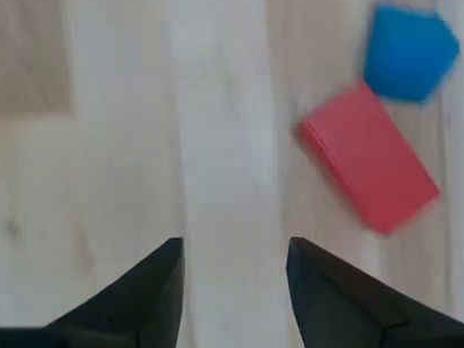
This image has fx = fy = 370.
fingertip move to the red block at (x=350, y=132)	Right by 4.8 cm; up by 2.6 cm; forward by 5.2 cm
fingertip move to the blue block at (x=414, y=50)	Right by 7.3 cm; up by 5.7 cm; forward by 6.1 cm
